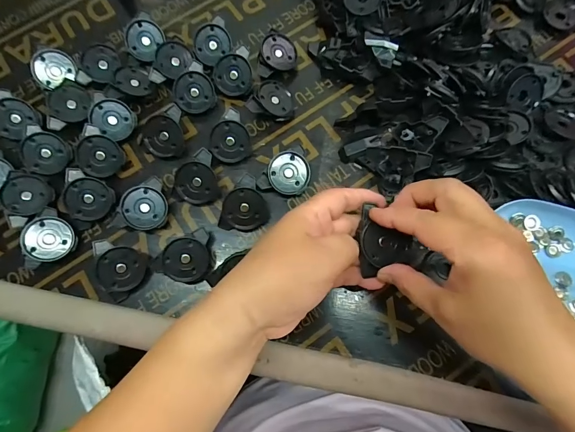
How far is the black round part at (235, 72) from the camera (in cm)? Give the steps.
Opposite edges: (232, 52), (232, 97)
Real size: about 4.9 cm
Size in the image = 97 - 52 = 45 px
Focal length: about 340 px
Depth = focal length * real size / size in the image = 340 * 4.9 / 45 = 37.0 cm
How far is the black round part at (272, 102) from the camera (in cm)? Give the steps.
Opposite edges: (245, 104), (294, 104)
Real size: about 5.3 cm
Size in the image = 294 - 245 = 49 px
Depth = focal length * real size / size in the image = 340 * 5.3 / 49 = 36.8 cm
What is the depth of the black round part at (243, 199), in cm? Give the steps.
Opposite edges: (245, 173), (245, 231)
Real size: about 5.8 cm
Size in the image = 231 - 173 = 58 px
Depth = focal length * real size / size in the image = 340 * 5.8 / 58 = 34.0 cm
